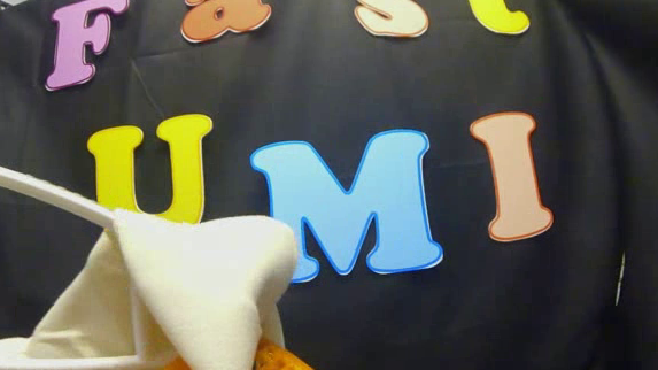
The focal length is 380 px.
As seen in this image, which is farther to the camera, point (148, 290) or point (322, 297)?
point (322, 297)

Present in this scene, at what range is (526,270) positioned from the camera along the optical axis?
27.13 inches

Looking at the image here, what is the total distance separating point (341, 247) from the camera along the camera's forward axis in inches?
26.35

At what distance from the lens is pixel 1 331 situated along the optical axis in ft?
1.851

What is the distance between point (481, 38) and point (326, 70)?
0.398m

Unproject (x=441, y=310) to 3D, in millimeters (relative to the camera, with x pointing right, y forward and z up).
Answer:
(237, 671, -279)

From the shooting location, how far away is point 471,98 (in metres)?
0.727

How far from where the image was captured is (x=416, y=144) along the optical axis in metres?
0.702

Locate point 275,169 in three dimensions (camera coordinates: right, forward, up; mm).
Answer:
(-101, 684, 33)

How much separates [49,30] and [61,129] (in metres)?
0.384

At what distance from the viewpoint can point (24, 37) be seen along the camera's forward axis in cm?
70.9

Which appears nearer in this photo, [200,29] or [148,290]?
[148,290]

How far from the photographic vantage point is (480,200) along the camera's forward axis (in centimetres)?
69.6

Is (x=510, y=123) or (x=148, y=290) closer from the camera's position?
(x=148, y=290)

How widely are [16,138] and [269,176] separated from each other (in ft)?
2.277

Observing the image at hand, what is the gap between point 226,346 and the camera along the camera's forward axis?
0.107 metres

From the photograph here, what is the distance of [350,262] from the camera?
26.27 inches

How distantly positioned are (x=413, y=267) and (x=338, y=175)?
24.7cm

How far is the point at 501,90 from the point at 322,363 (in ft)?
2.444

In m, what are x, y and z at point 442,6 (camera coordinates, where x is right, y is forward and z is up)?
(0.305, 0.766, 0.478)

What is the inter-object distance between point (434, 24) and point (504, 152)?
0.358 m
